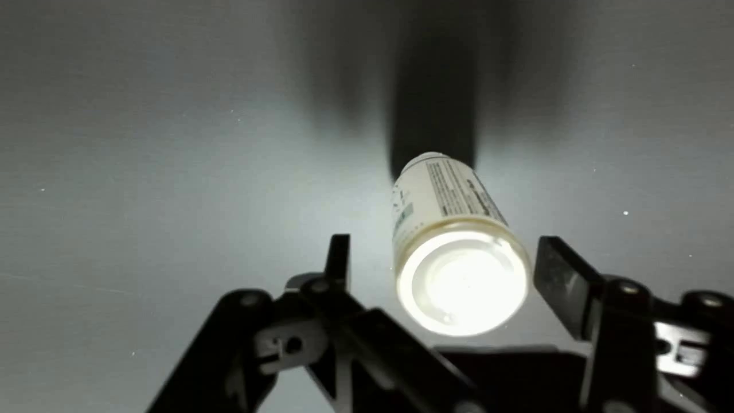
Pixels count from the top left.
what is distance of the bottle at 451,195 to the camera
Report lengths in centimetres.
Around 17 cm.
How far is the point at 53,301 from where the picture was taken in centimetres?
Around 29 cm.
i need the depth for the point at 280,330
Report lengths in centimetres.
Around 11 cm.
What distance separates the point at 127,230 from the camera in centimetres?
Around 27 cm.
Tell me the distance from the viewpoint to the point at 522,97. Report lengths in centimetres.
Around 23 cm.
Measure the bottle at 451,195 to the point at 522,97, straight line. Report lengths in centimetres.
Around 10 cm.
